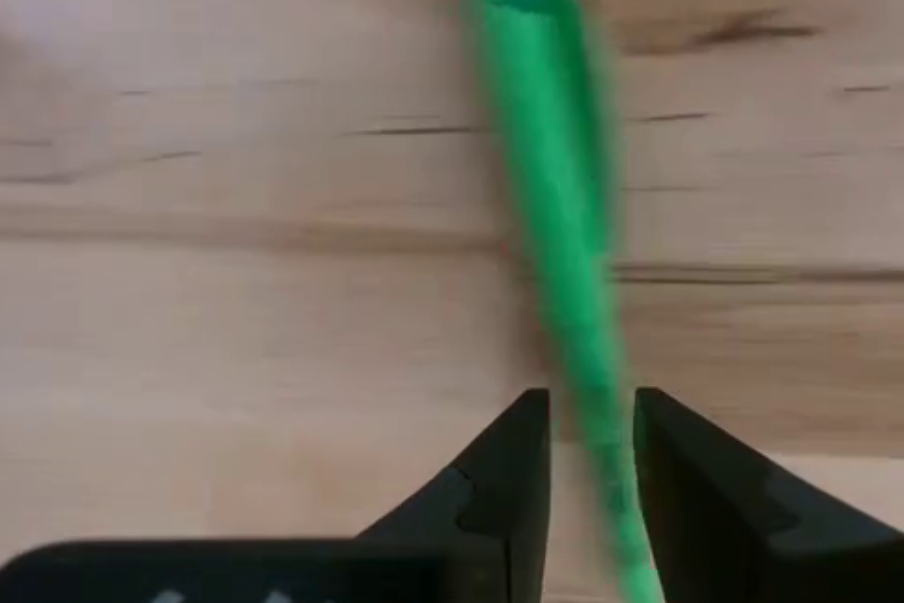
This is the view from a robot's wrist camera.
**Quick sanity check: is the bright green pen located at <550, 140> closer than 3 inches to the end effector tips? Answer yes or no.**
Yes

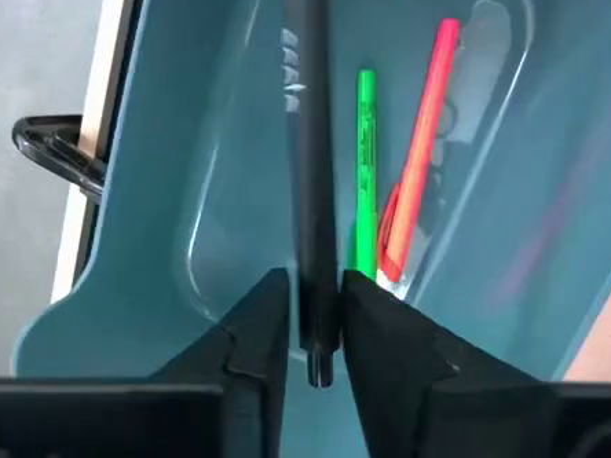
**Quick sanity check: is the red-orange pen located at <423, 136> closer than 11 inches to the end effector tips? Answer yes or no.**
Yes

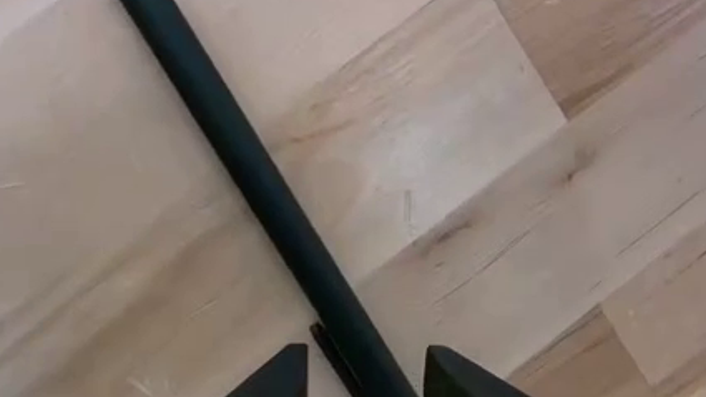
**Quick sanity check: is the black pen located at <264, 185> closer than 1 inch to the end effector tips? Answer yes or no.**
No

